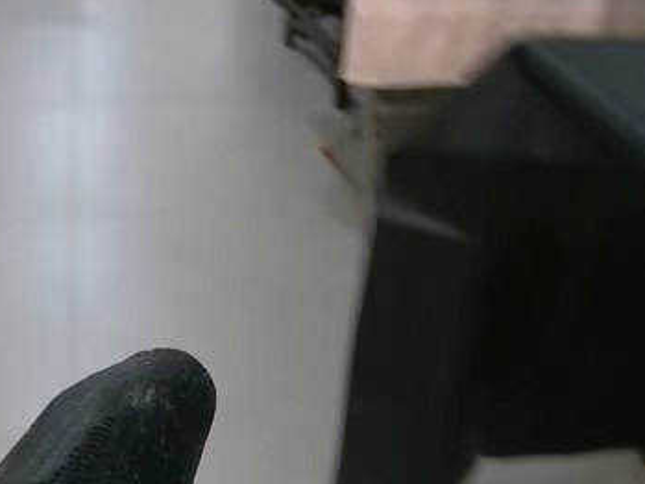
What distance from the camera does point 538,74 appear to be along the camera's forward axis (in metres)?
0.548

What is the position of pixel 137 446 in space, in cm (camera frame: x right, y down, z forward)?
(-1.9, 2.2, 8.2)

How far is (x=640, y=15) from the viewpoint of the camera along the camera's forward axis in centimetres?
101.5

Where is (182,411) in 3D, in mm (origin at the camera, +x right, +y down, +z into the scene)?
(-17, 20, 93)

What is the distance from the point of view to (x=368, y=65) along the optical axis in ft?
3.304

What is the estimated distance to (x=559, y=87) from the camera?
52.8cm

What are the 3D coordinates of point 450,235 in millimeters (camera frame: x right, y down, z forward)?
(106, -5, 621)

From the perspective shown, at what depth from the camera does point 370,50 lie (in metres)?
0.996

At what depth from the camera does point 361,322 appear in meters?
0.694

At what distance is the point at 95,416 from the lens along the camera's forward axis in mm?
81

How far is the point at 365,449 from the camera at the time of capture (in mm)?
780

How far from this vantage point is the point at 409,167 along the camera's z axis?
61.6 centimetres
